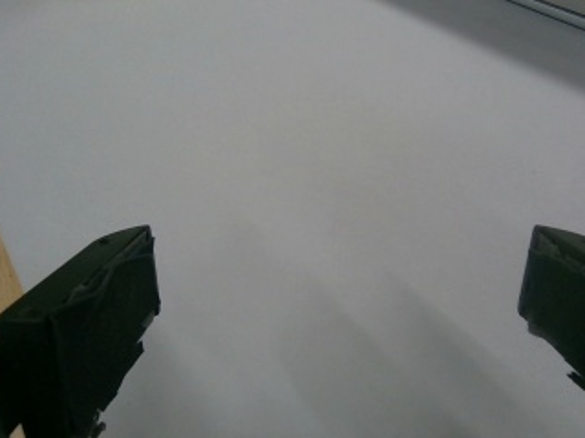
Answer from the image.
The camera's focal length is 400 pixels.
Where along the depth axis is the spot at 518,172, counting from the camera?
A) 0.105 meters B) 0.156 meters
B
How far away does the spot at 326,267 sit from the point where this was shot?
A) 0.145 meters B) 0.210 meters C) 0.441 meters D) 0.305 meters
A
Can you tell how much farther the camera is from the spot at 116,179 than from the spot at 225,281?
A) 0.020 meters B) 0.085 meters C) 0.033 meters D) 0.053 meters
C
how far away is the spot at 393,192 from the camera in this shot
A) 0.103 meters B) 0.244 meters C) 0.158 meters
C
